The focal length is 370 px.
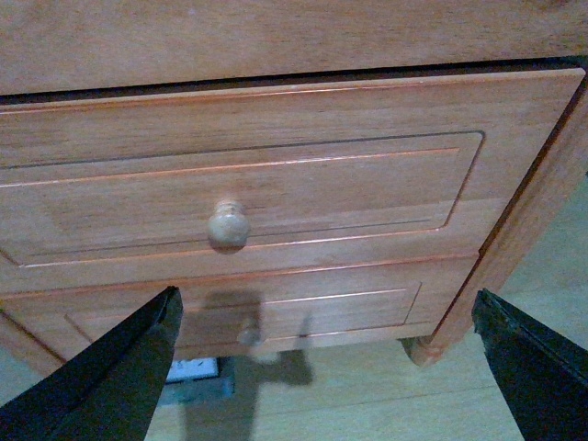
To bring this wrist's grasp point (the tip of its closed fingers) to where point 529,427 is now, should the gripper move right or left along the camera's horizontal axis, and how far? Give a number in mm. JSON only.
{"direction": "right", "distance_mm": 44}

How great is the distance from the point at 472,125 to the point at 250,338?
248 mm

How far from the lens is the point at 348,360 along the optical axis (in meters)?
0.490

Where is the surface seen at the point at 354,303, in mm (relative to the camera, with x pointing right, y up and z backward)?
(52, -67, -316)

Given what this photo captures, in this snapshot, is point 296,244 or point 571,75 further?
point 296,244

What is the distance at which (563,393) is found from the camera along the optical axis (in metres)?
0.072

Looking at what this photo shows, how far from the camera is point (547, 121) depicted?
19.6 centimetres

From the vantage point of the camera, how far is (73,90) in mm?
164

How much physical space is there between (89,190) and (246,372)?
0.361 meters

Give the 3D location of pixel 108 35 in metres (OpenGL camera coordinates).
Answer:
(-0.073, 0.076, -0.144)

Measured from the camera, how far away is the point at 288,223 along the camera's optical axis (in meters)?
0.230

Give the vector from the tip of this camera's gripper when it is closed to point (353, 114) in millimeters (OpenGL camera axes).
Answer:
(20, 76, -77)

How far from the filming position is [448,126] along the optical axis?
0.189 metres

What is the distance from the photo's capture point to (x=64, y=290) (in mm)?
261

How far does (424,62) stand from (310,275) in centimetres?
16.3

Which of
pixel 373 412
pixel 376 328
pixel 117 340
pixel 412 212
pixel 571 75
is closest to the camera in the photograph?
pixel 117 340

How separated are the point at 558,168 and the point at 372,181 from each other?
116mm

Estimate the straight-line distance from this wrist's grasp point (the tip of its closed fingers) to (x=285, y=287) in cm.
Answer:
18.6

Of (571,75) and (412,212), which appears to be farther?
(412,212)

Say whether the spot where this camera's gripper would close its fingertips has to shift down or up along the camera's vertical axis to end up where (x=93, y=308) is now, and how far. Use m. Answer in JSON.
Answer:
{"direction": "down", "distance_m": 0.042}

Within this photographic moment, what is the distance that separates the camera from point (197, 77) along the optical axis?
0.159 metres

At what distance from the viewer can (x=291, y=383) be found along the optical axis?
0.472 meters

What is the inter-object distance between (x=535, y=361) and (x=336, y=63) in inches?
5.26

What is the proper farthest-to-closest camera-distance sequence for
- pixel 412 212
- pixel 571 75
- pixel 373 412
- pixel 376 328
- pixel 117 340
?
pixel 373 412
pixel 376 328
pixel 412 212
pixel 571 75
pixel 117 340

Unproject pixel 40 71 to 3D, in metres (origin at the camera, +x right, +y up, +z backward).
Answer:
(-0.105, 0.064, -0.151)

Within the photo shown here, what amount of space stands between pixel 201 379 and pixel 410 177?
0.392m
